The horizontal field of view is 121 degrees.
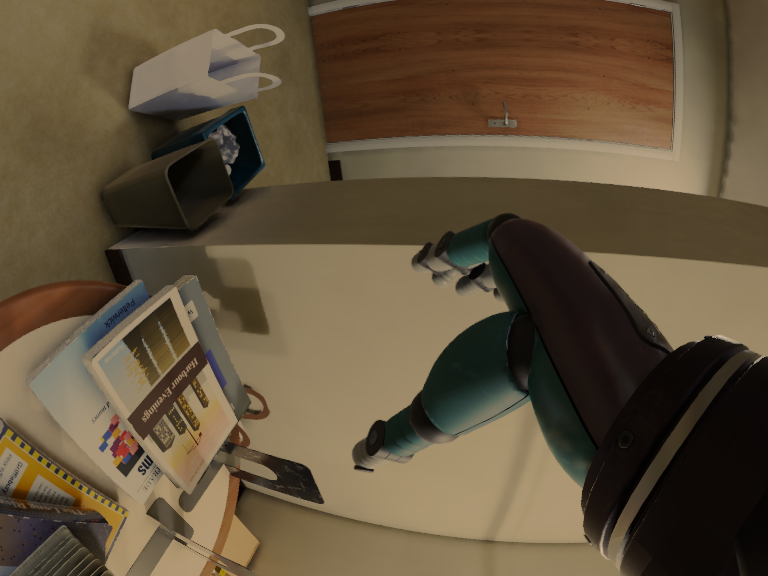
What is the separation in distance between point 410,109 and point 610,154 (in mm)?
1114

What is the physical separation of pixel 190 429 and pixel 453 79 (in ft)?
6.139

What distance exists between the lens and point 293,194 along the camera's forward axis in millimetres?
925

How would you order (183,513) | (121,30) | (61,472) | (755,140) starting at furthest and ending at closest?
(755,140) > (121,30) > (183,513) > (61,472)

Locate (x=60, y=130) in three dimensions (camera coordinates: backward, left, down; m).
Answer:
(-0.567, 0.778, -0.379)

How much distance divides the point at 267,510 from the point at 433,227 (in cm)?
122.8

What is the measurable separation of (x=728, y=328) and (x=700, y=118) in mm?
1730

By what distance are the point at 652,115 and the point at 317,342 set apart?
1992mm

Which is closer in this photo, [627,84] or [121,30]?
[121,30]

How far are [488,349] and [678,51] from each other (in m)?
2.233

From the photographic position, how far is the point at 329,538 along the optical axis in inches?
41.69

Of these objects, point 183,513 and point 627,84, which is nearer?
point 183,513

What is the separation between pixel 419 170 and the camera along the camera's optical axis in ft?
6.394

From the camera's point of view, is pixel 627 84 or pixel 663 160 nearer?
pixel 627 84

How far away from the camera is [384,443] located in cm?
13.9

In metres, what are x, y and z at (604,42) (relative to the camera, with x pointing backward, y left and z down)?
(-1.306, -1.119, -1.246)

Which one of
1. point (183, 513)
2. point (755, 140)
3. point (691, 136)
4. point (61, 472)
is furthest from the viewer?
point (691, 136)

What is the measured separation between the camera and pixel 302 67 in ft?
5.387

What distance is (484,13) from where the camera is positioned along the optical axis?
4.652ft

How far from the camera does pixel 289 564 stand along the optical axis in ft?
3.168

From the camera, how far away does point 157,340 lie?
388mm

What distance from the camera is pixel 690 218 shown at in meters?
0.564

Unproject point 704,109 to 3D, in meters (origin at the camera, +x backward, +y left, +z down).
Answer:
(-1.263, -1.756, -0.978)
